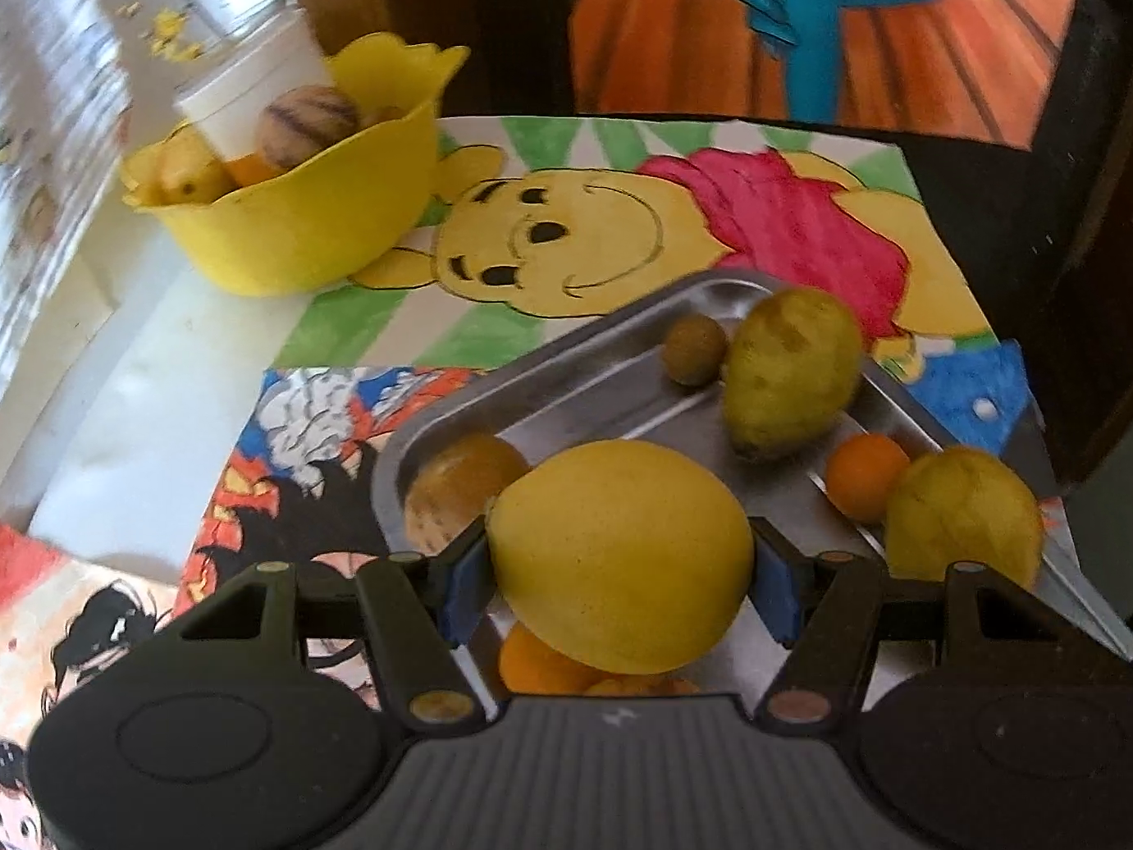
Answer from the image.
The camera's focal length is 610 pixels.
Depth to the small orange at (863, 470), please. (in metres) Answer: It's roughly 0.198 metres from the lens.
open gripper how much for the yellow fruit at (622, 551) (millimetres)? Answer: roughly 56 millimetres
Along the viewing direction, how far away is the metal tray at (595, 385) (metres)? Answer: Estimated at 0.262 metres.
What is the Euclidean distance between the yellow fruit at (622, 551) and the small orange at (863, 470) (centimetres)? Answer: approx 11.8 centimetres
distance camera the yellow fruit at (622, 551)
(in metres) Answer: Roughly 0.116 metres.
